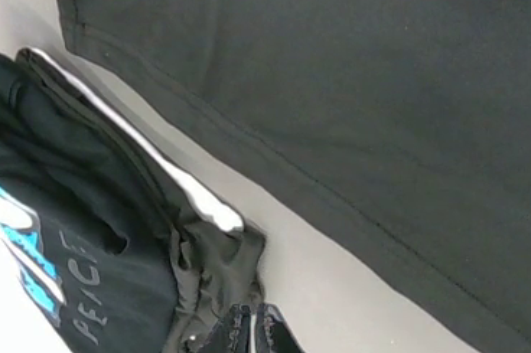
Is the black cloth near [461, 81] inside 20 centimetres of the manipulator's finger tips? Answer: Yes
